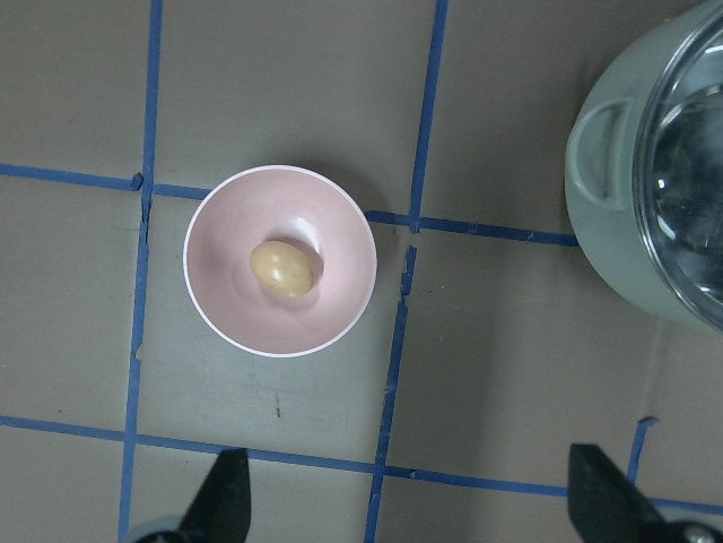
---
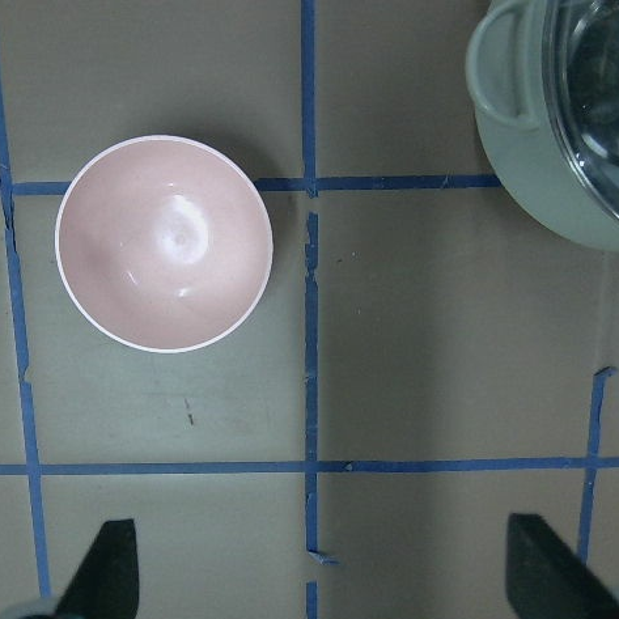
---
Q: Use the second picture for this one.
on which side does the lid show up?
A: Right.
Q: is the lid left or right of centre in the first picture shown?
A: Right.
